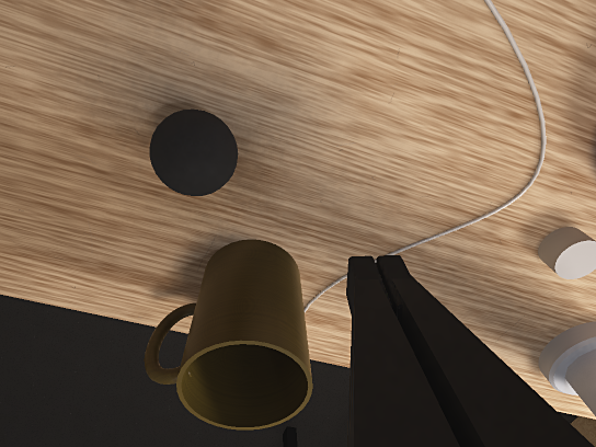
Question: ok so the cylinder at 571,252 and the mug at 235,313, which one is further away from the camera in this shot
Answer: cylinder

Question: Of the ball at 193,152 and pixel 357,138, which one is farther from the camera?
Answer: pixel 357,138

Question: From this vantage point, how far off is pixel 19,258 in centimetres? Leave out the unit.
Answer: 30.5

Question: At what distance from the camera does pixel 201,374 appear in centimetres? Leave out the unit.
Answer: 26.8

Question: So how far away from us is pixel 216,384 in this picture in centimetres? Leave out the unit.
Answer: 27.5

